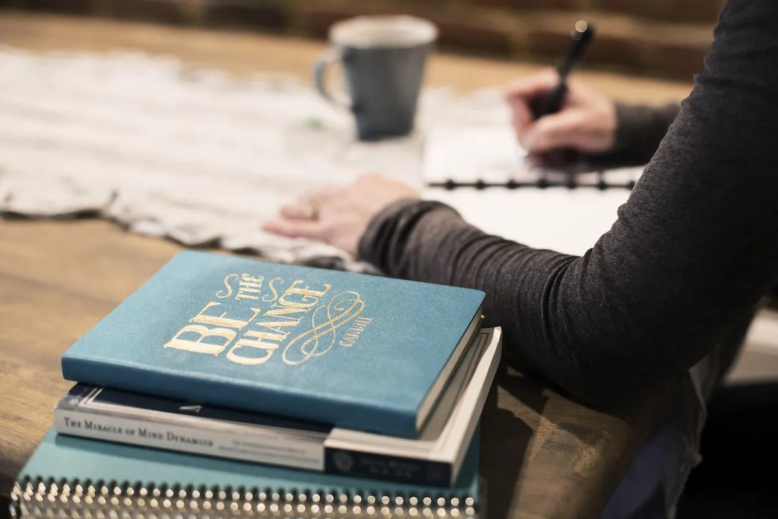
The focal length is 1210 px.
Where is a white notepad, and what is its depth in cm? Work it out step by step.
Pixel: (522, 203)
Edge pixels: (424, 155), (612, 223)
Apparent span = sqrt((612 - 424)^2 + (223 - 155)^2) = 200 px
Actual span ≈ 16.0 cm
Depth = focal length * actual span / apparent span = 1210 * 16.0 / 200 = 96.8 cm
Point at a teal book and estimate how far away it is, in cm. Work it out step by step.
Pixel: (283, 342)
Edge pixels: (84, 335), (463, 348)
Apparent span = sqrt((463 - 84)^2 + (348 - 335)^2) = 379 px
Actual span ≈ 22.9 cm
Depth = focal length * actual span / apparent span = 1210 * 22.9 / 379 = 73.1 cm
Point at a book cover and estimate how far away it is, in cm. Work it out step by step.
Pixel: (294, 434)
Edge pixels: (58, 428), (474, 425)
Apparent span = sqrt((474 - 58)^2 + (428 - 425)^2) = 416 px
Actual span ≈ 24.1 cm
Depth = focal length * actual span / apparent span = 1210 * 24.1 / 416 = 70.1 cm
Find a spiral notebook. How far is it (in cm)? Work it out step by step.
Pixel: (506, 163)
Edge pixels: (424, 151), (636, 180)
Apparent span = sqrt((636 - 424)^2 + (180 - 151)^2) = 214 px
Actual span ≈ 18.2 cm
Depth = focal length * actual span / apparent span = 1210 * 18.2 / 214 = 102.9 cm
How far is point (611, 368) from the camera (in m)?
0.75
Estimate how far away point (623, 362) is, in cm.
74.6
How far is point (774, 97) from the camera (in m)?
0.69
